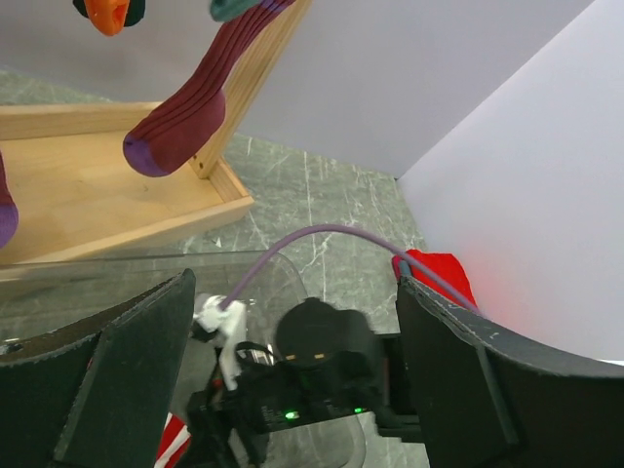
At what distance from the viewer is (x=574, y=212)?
0.78 metres

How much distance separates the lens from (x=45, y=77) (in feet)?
2.01

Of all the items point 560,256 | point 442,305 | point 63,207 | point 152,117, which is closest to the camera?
point 442,305

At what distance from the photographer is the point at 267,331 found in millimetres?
590

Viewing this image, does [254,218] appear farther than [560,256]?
No

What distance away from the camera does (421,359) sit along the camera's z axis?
11.5 cm

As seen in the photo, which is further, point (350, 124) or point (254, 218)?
point (350, 124)

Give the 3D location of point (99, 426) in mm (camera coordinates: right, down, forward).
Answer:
(-46, 42, 83)

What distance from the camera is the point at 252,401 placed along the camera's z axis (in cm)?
33.2

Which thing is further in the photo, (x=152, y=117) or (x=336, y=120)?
(x=336, y=120)

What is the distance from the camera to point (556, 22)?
31.97 inches

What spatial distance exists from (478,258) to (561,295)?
0.653 ft

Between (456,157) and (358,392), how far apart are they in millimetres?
867

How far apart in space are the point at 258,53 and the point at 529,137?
0.67 meters

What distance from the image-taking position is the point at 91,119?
1.889 feet

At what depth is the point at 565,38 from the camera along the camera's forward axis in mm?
824

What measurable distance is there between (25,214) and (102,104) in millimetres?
211

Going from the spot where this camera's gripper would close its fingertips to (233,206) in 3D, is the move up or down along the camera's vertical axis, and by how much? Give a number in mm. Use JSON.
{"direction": "up", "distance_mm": 67}

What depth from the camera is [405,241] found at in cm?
96.8

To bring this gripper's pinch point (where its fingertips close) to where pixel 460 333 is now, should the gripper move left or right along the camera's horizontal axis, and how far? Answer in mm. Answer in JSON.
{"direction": "right", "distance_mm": 40}

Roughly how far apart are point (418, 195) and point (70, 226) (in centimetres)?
87.7

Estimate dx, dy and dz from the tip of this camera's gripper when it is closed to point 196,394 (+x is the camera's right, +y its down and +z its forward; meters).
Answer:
(-0.091, 0.116, 0.172)

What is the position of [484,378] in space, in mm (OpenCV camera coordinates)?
(34, 28, 74)

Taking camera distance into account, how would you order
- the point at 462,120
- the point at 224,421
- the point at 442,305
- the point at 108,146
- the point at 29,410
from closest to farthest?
1. the point at 29,410
2. the point at 442,305
3. the point at 224,421
4. the point at 108,146
5. the point at 462,120

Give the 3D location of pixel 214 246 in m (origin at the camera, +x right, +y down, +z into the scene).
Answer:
(-0.156, 0.016, 0.623)

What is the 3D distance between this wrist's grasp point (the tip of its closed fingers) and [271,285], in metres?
0.50

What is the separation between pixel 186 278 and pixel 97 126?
0.57 meters
